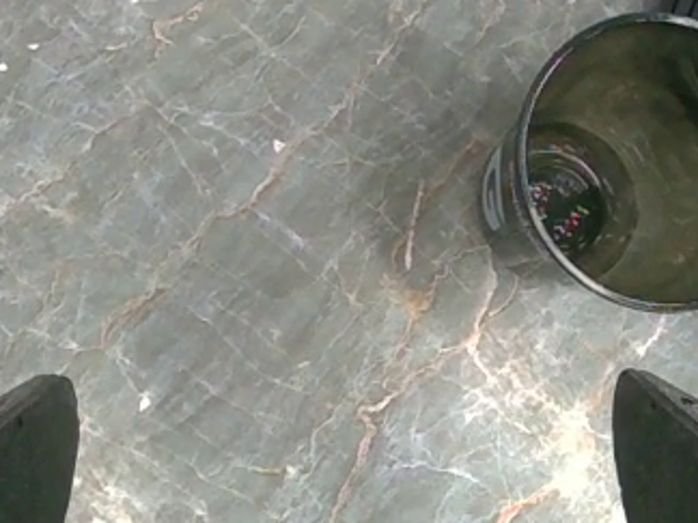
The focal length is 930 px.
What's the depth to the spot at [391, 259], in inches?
Roughly 13.9 in from the viewpoint.
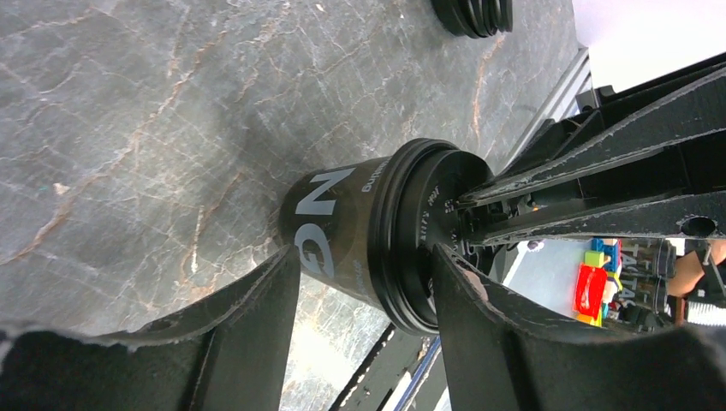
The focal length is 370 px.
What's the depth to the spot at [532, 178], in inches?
Roughly 5.9 in from the viewpoint.
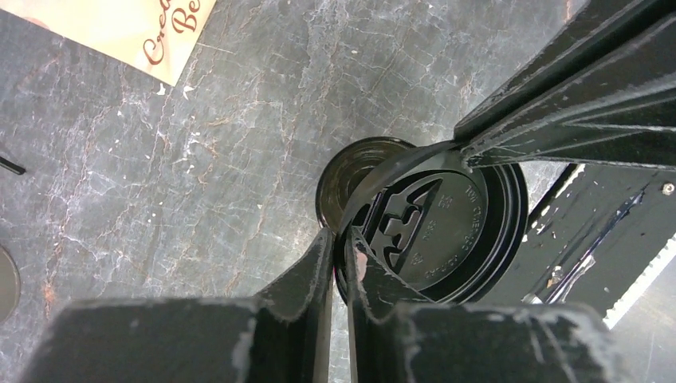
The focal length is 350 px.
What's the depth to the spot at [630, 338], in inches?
Roughly 13.3 in from the viewpoint.
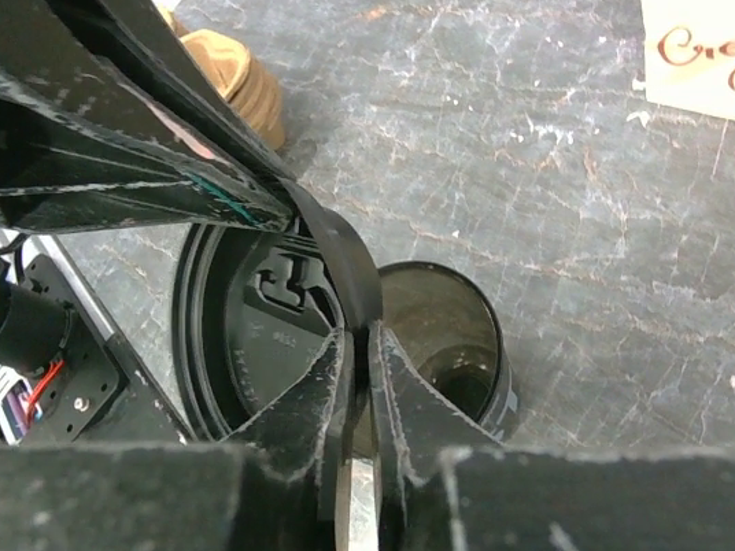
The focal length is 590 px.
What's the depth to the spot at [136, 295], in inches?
Roughly 19.0 in from the viewpoint.
